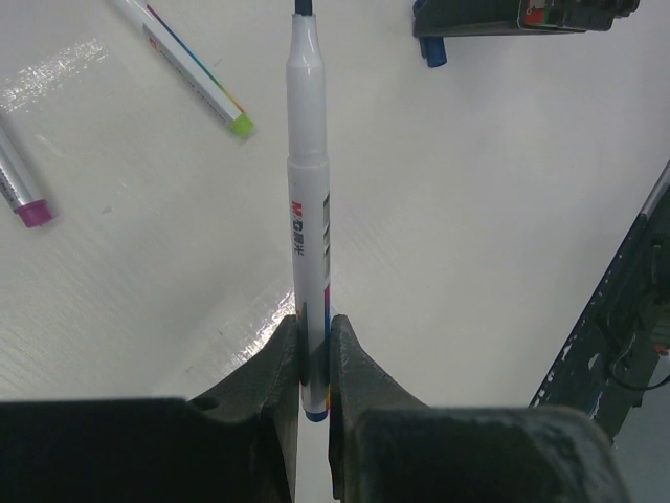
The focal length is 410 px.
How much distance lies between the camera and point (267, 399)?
7.8 centimetres

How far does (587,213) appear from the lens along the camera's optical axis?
34.8cm

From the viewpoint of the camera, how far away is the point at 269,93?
0.654 feet

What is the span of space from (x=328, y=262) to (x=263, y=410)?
47 mm

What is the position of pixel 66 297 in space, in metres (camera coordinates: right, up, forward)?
(-0.107, -0.016, 0.158)

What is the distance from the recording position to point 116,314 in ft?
0.547

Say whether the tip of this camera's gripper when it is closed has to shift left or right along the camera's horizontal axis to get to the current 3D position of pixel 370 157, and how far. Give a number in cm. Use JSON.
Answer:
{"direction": "right", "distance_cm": 2.5}

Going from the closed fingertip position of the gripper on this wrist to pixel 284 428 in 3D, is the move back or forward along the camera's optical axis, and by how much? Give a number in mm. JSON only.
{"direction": "back", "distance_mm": 57}

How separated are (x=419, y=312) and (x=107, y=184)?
0.589ft

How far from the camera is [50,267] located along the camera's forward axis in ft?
0.508

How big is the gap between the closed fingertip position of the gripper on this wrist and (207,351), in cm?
6.7

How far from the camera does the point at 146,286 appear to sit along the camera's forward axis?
0.172 meters

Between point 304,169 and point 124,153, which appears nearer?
point 304,169

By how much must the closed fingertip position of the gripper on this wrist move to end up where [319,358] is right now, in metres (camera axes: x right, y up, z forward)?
(0.002, -0.007, -0.025)

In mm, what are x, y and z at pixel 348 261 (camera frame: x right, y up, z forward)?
(4, -3, 224)

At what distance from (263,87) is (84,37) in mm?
75

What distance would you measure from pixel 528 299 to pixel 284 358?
258mm

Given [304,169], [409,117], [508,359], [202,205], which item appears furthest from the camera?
[508,359]

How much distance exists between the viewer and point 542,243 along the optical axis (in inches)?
12.41

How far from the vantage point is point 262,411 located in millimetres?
70

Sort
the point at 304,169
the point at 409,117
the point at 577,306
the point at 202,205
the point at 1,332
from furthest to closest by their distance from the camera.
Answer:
the point at 577,306 → the point at 409,117 → the point at 202,205 → the point at 1,332 → the point at 304,169

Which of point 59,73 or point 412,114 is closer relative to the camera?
point 59,73

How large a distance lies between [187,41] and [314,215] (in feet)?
0.434

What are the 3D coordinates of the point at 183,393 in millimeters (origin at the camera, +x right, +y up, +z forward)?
(-70, -62, 181)

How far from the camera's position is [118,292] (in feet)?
0.548

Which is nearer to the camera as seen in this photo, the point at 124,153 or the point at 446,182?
the point at 124,153

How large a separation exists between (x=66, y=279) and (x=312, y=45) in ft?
0.450
